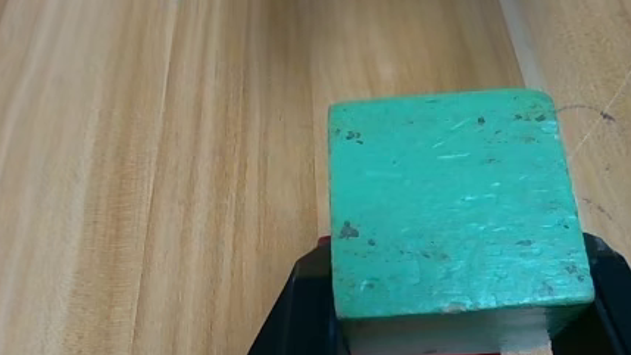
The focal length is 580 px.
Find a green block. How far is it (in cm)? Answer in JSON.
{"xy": [459, 248], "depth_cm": 8.9}
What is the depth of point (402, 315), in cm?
8.6
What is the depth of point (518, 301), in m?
0.085
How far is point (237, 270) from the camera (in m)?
0.184
